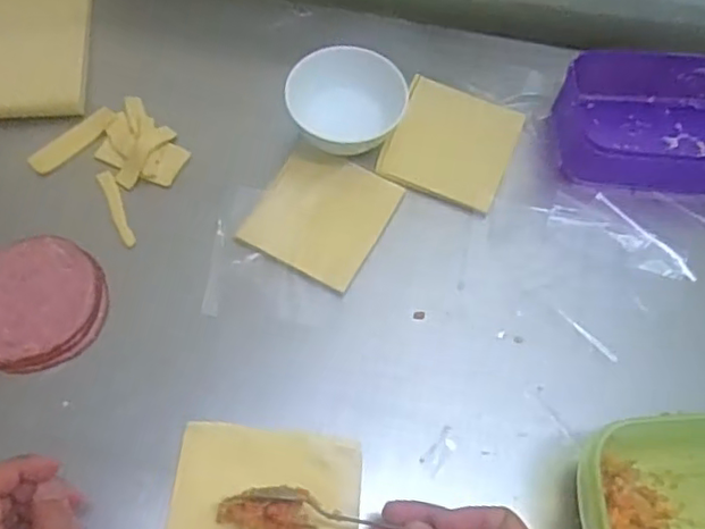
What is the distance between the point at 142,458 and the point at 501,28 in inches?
20.77

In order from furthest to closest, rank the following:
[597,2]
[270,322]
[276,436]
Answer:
[597,2], [270,322], [276,436]

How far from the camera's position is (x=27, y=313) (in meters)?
0.51

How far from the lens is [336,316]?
0.54 meters

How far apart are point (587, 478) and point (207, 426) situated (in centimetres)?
24.9

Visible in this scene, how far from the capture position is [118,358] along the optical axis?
19.98 inches

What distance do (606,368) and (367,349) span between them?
0.18 m

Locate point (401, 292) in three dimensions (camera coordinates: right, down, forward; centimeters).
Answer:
(3.8, 2.2, 55.0)

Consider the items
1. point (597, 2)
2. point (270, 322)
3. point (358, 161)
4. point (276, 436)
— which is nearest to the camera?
point (276, 436)

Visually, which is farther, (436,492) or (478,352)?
(478,352)

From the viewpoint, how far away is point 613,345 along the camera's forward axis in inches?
21.55

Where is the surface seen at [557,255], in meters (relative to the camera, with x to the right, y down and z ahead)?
(0.167, -0.007, 0.574)

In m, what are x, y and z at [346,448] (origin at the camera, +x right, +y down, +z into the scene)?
(-0.004, 0.127, 0.480)

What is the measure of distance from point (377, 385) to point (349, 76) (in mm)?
253

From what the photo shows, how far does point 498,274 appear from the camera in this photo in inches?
22.19

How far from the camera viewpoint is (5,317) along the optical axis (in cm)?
50.9

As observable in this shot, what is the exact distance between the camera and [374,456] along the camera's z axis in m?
0.49

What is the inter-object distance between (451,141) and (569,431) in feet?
0.85

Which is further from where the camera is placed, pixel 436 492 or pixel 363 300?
pixel 363 300

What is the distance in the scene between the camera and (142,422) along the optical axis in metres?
0.49

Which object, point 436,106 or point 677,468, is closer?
point 677,468

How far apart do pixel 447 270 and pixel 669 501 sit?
0.734 feet

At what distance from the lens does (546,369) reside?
0.53m
